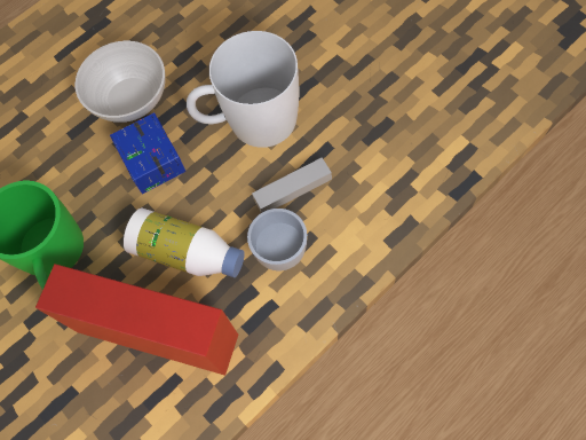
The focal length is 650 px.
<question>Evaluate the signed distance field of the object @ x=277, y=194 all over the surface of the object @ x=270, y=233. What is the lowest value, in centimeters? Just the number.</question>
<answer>1.1</answer>
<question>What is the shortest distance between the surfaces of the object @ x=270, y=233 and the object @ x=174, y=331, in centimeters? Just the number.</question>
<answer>7.4</answer>
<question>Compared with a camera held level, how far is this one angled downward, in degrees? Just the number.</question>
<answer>67</answer>
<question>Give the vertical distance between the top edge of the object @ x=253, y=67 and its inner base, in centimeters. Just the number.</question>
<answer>9.6</answer>
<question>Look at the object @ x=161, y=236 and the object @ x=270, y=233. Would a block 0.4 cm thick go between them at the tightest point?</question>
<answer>Yes</answer>
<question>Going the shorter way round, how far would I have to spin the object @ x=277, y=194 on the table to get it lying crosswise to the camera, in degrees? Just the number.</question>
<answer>28</answer>
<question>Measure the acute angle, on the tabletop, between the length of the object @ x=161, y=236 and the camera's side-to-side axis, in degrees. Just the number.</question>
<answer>20</answer>
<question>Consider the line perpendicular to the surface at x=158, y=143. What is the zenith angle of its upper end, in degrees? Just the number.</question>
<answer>0</answer>
